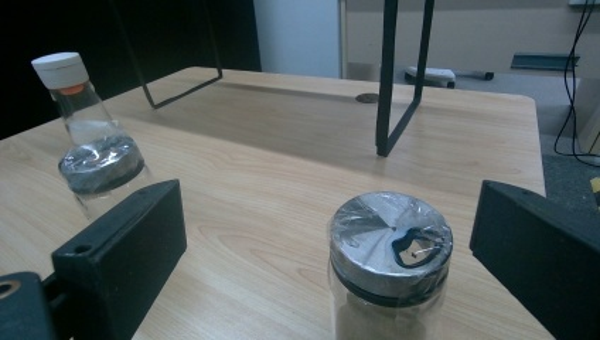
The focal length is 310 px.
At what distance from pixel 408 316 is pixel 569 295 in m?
0.075

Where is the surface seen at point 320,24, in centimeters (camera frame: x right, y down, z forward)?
(12.3, -86.3, 181.9)

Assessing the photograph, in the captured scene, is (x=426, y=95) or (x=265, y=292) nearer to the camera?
(x=265, y=292)

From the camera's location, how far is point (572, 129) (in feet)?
5.211

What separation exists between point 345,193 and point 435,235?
236 millimetres

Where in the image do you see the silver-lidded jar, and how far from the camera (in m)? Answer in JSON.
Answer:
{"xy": [389, 267], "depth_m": 0.120}

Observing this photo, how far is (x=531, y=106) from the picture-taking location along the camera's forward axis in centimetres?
52.0

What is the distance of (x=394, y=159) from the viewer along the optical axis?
41.8 cm

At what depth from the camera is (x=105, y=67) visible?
1.094m

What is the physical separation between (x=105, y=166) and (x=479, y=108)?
1.838 ft

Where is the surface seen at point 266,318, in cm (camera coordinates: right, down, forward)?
(-2.6, 11.5, 24.1)

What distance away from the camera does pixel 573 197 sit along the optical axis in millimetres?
1198

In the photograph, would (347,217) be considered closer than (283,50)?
Yes

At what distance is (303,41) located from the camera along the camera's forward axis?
1935 millimetres

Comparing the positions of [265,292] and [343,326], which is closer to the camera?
[343,326]

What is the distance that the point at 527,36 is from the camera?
4.429 feet

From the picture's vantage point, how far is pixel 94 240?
0.061 metres

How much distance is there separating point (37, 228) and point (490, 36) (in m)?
1.745
